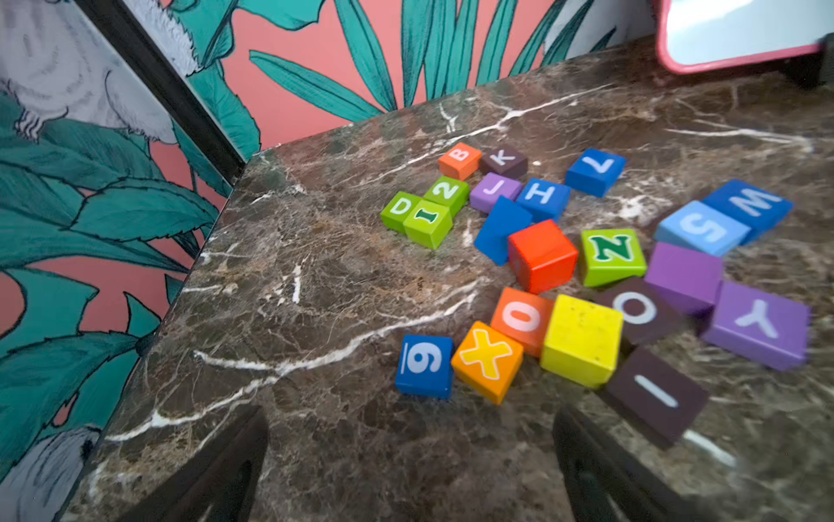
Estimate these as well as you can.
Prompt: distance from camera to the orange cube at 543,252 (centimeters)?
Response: 17.2

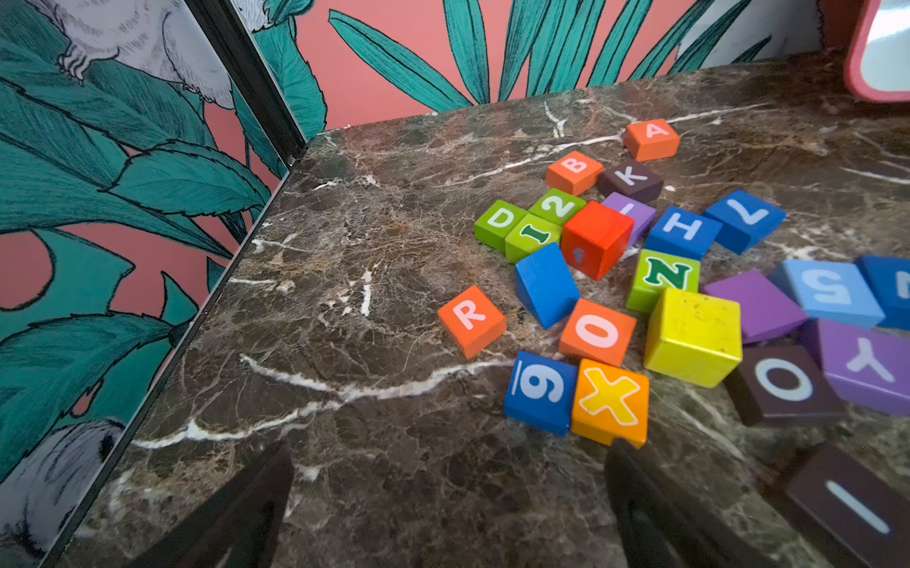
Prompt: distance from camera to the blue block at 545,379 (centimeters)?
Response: 15.5

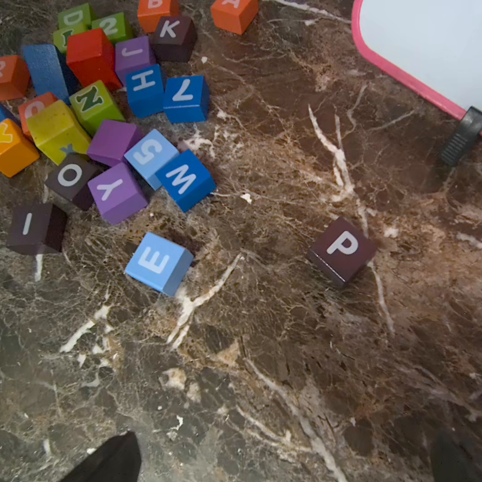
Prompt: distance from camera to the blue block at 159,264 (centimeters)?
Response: 19.2

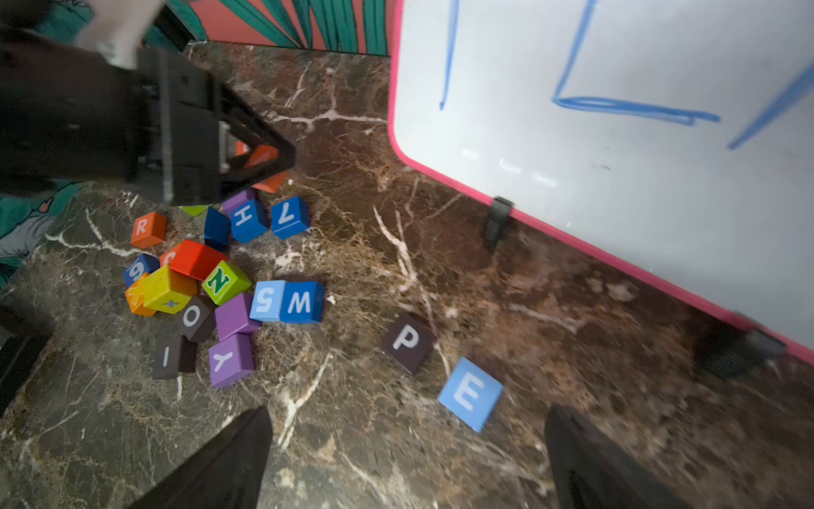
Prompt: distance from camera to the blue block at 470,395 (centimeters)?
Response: 17.6

